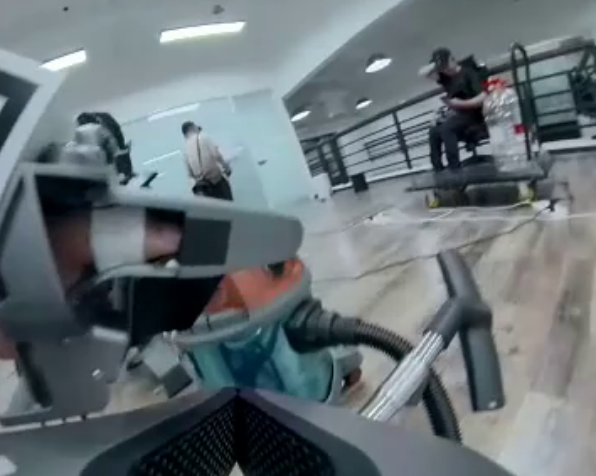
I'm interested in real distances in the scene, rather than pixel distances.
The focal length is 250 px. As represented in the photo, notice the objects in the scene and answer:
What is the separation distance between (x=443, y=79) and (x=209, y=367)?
10.001 feet

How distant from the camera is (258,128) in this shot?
476.0cm

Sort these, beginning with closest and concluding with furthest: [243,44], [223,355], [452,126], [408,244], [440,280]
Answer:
[223,355] < [440,280] < [408,244] < [452,126] < [243,44]

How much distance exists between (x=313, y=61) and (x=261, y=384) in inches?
195.76

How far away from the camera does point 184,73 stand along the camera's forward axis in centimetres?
384.5

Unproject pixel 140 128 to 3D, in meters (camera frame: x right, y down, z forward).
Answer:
(-2.422, -1.832, 3.468)

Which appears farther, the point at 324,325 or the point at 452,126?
the point at 452,126

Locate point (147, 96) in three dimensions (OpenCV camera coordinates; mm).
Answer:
(-2356, -2424, 3510)

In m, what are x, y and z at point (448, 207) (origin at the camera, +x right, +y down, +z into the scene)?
(1.015, -0.215, 1.668)

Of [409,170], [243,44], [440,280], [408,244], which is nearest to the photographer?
[440,280]

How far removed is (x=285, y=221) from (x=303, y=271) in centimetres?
33.2

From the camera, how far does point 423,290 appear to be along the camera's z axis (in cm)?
89.4

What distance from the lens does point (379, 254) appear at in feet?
4.370

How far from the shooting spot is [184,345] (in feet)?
1.211

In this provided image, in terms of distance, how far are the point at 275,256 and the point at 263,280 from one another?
29.1cm

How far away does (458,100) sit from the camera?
2125 millimetres

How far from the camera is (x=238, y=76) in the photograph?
4.466m

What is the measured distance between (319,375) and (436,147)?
2.497 metres

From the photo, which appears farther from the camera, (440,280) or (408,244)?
(408,244)

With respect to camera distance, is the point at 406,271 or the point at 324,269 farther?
the point at 324,269

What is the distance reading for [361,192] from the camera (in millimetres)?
3723

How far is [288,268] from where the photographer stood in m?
0.427

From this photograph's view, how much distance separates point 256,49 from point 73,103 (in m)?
3.582
